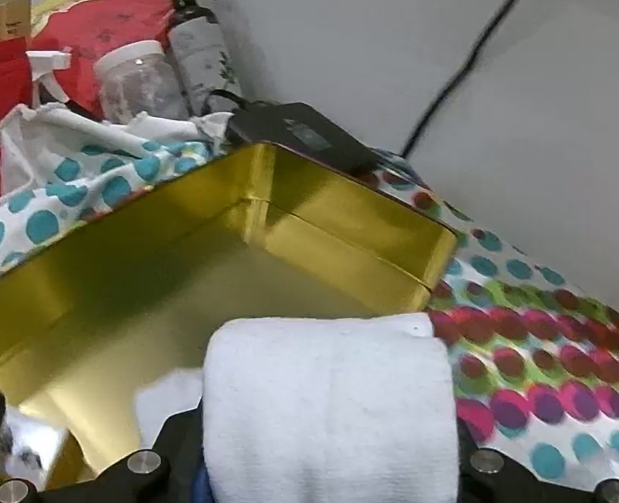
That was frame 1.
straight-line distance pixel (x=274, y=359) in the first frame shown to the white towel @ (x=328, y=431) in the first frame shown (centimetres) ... 1.9
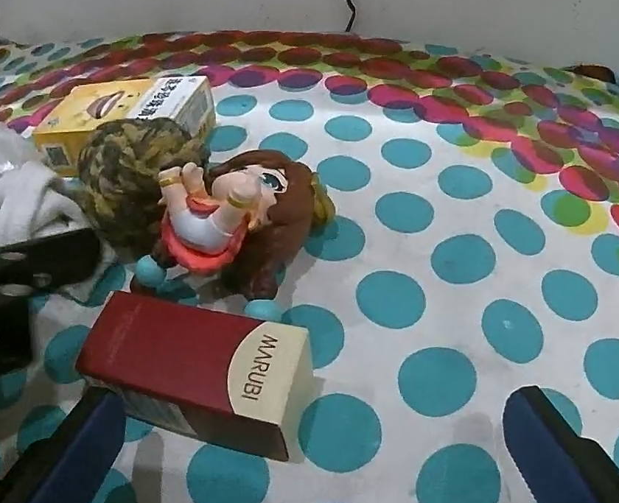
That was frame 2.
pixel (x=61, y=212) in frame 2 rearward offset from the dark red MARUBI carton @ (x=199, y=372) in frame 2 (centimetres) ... 4.6
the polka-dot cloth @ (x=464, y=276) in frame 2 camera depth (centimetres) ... 16.1
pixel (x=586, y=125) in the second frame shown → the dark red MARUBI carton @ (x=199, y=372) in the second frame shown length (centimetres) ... 25.5
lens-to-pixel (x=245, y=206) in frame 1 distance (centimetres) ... 32.6
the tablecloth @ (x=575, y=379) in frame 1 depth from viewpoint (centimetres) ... 26.2
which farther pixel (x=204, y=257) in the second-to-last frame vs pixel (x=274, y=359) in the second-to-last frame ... pixel (x=204, y=257) in the second-to-last frame
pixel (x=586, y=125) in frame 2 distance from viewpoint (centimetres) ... 23.2
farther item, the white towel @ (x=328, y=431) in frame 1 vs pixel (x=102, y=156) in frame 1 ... pixel (x=102, y=156) in frame 1
